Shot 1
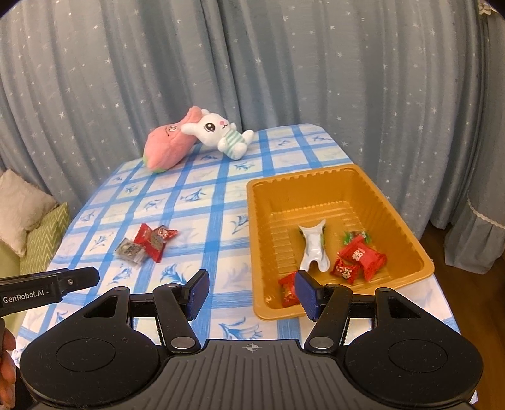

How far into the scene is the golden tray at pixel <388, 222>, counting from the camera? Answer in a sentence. The camera depth at the golden tray at pixel <388, 222> is 30.5cm.
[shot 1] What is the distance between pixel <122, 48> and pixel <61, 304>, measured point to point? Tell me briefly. Straight-line distance, pixel <122, 48> to pixel <61, 304>: 87.1cm.
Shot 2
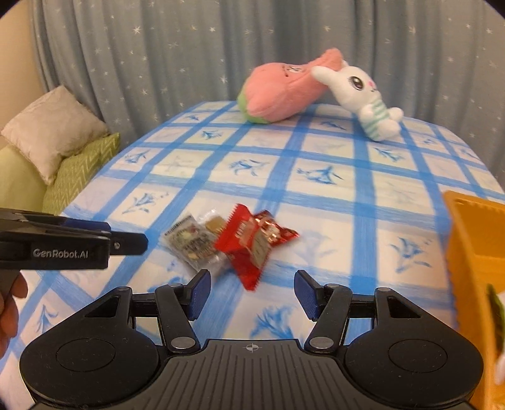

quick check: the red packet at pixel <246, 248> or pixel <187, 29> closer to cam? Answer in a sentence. Measured from the camera, the closer of the red packet at pixel <246, 248> and pixel <187, 29> is the red packet at pixel <246, 248>.
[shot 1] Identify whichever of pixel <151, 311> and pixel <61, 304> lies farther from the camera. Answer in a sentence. Of pixel <151, 311> and pixel <61, 304>, the one sitting further away is pixel <61, 304>.
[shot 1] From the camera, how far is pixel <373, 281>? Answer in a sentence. In camera coordinates, pixel <373, 281> has a depth of 29.5cm.
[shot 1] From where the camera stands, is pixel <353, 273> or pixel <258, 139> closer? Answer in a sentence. Between pixel <353, 273> and pixel <258, 139>, the one more in the foreground is pixel <353, 273>.
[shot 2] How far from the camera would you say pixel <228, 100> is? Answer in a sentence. The camera depth at pixel <228, 100> is 70.0cm.
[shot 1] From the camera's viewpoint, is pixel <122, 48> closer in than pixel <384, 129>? yes
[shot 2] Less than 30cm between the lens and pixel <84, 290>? yes
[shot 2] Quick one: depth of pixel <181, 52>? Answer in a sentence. The camera's distance to pixel <181, 52> comes out to 63.1cm.
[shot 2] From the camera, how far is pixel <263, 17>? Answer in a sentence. The camera is separated from pixel <263, 17> by 50.2cm.
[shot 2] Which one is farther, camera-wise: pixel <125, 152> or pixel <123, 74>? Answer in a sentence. Out of pixel <125, 152> and pixel <123, 74>, the one further from the camera is pixel <123, 74>.
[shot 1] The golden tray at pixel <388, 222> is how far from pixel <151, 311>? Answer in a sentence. Pixel <151, 311> and the golden tray at pixel <388, 222> sit about 32.8cm from each other.
